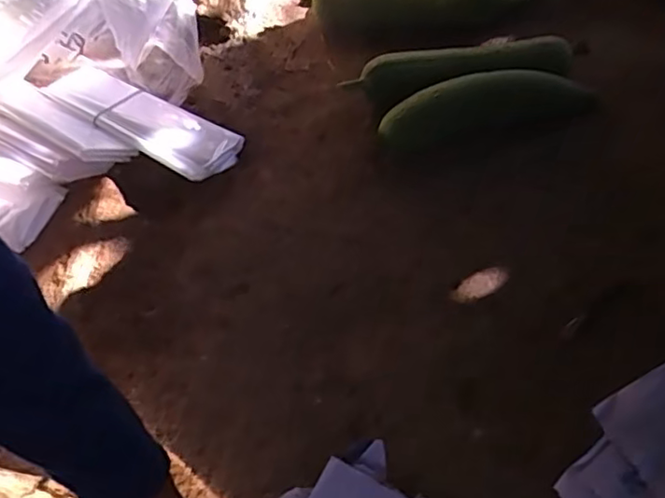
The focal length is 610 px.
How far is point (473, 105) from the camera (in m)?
0.590
